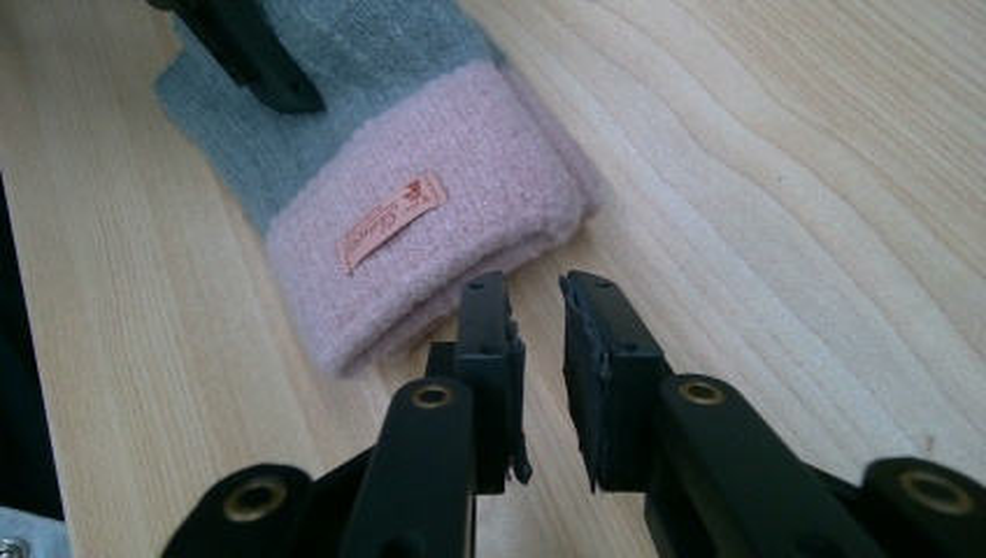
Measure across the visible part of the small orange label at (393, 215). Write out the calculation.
Actual size ≈ 3.3 cm
Edges: (341, 254), (438, 182)
Size in pixels = √((438 − 341)² + (254 − 182)²) = 121 px
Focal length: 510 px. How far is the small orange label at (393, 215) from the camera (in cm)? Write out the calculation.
Distance = focal length × actual size ÷ size in pixels = 510 × 3.3 ÷ 121 = 13.9 cm
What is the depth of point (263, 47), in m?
0.15
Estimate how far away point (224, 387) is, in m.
0.16
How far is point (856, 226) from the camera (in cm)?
13.8
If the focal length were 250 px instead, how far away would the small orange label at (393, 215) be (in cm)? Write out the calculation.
Distance = focal length × actual size ÷ size in pixels = 250 × 3.3 ÷ 121 = 6.8 cm
